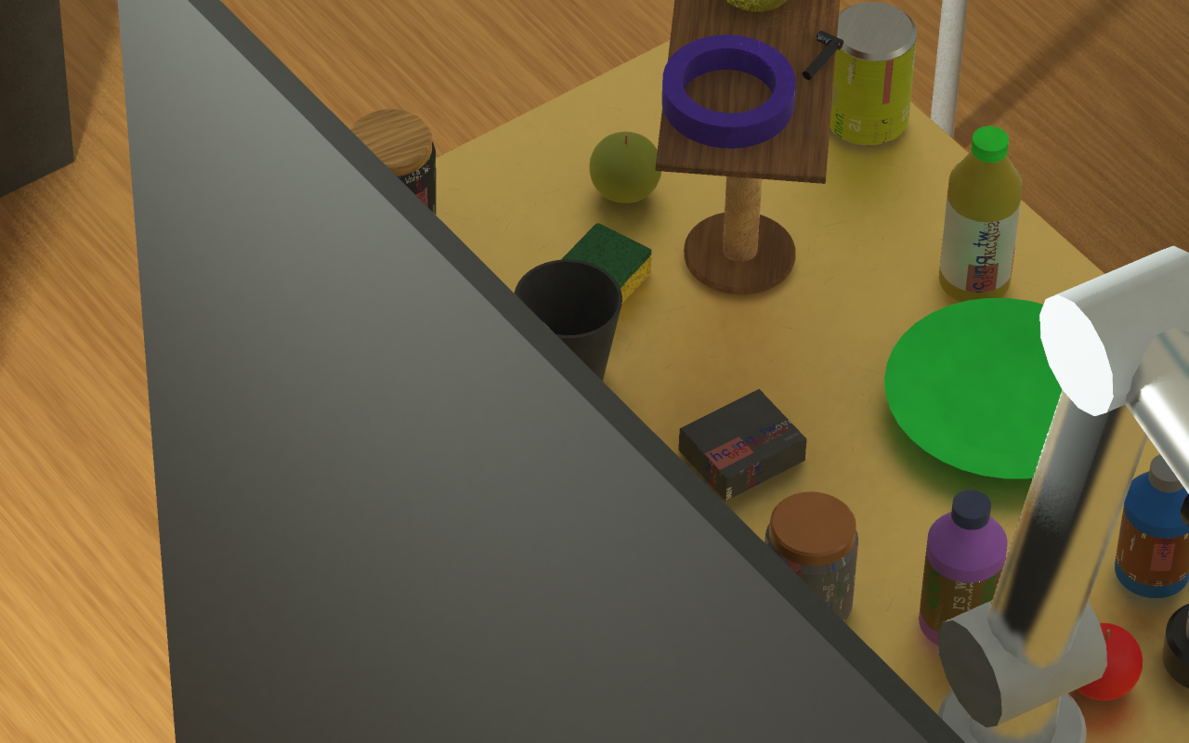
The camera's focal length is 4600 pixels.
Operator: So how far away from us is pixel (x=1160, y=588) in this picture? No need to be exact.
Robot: 3.7 metres
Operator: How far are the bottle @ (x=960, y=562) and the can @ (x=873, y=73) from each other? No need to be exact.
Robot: 0.6 metres
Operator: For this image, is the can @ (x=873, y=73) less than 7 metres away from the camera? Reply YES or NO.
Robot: YES
